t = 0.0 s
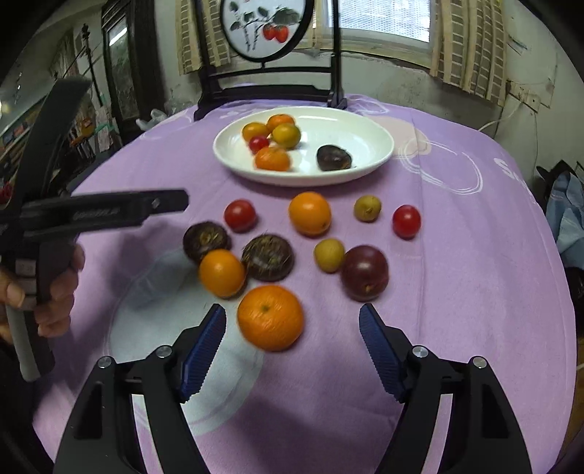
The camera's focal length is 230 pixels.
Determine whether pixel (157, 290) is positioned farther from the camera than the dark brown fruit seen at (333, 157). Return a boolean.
False
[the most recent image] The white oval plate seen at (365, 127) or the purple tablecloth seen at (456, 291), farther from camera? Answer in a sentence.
Given the white oval plate seen at (365, 127) and the purple tablecloth seen at (456, 291), the farther one from the lens is the white oval plate.
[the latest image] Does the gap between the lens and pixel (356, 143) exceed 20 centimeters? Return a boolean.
True
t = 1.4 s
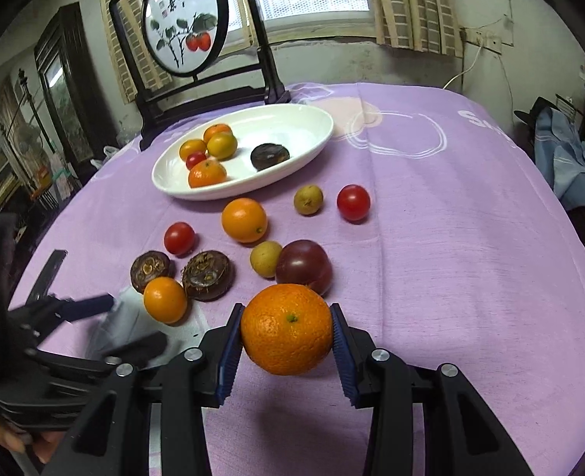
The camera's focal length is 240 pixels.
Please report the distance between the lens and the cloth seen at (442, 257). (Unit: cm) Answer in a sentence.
In this image, the depth of the cloth seen at (442, 257) is roughly 15.8 centimeters.
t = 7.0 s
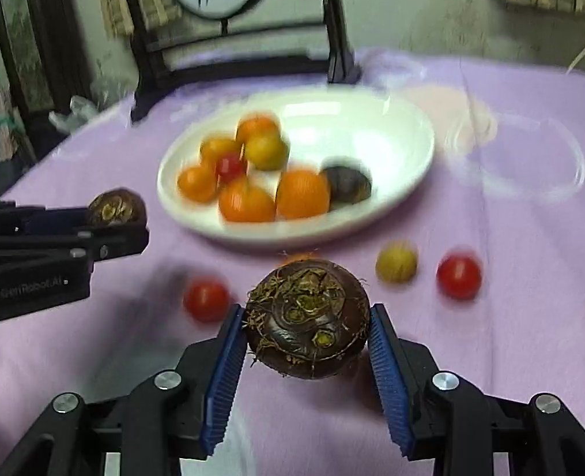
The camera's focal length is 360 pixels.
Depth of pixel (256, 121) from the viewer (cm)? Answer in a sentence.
Pixel (256, 121) sits 34.1 centimeters from the camera.
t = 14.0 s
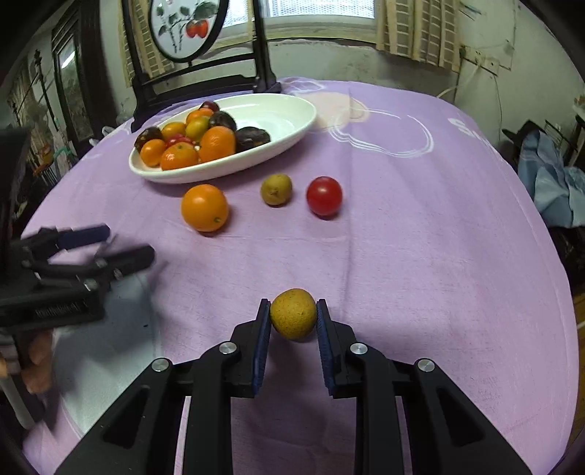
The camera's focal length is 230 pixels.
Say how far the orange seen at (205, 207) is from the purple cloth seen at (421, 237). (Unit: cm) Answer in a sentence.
A string stretched from the orange seen at (205, 207) to the purple cloth seen at (421, 237) would measure 16.4 centimeters.
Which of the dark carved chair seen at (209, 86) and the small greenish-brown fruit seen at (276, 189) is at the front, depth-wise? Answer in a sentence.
In this photo, of the dark carved chair seen at (209, 86) and the small greenish-brown fruit seen at (276, 189), the one closer to the camera is the small greenish-brown fruit.
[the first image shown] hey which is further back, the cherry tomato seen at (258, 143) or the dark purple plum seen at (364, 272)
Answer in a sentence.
Of the pair the cherry tomato seen at (258, 143) and the dark purple plum seen at (364, 272), the one farther out is the cherry tomato.
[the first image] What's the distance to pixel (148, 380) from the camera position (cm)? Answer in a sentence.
Pixel (148, 380) lies at roughly 5.5 centimeters from the camera.
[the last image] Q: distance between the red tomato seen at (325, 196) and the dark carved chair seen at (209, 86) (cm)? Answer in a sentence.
Measured point to point, the red tomato seen at (325, 196) and the dark carved chair seen at (209, 86) are 43.3 centimeters apart.
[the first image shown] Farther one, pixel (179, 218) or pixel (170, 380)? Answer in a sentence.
Between pixel (179, 218) and pixel (170, 380), the more distant from the lens is pixel (179, 218).
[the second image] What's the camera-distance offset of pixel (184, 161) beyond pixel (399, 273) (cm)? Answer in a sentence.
The range offset of pixel (184, 161) beyond pixel (399, 273) is 15.2 centimeters.
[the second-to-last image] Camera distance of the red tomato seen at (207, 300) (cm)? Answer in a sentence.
The camera depth at the red tomato seen at (207, 300) is 21.5 centimeters.
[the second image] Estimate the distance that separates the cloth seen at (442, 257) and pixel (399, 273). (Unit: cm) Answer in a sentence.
Taking depth into account, the cloth seen at (442, 257) and pixel (399, 273) are 4.0 centimeters apart.
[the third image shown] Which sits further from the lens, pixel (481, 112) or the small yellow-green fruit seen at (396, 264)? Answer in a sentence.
Between the small yellow-green fruit seen at (396, 264) and pixel (481, 112), the more distant from the lens is pixel (481, 112).
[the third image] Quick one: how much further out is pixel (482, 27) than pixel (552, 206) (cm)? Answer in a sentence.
Pixel (482, 27) is farther from the camera than pixel (552, 206) by 55.5 centimeters.
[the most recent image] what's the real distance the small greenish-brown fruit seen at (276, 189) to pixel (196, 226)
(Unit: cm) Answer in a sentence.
Between the small greenish-brown fruit seen at (276, 189) and pixel (196, 226), the distance is 6.9 centimeters.
